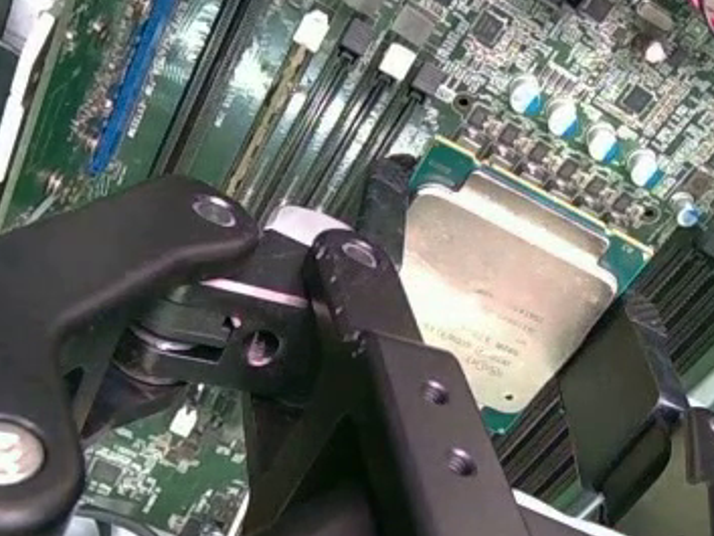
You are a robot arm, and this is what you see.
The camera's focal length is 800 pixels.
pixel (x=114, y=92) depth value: 21 cm
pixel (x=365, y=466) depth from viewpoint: 9 cm
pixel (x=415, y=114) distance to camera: 23 cm
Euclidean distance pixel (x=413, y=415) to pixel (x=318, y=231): 5 cm
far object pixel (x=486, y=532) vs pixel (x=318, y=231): pixel (x=318, y=231)
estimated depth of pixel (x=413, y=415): 8 cm
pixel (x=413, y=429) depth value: 8 cm
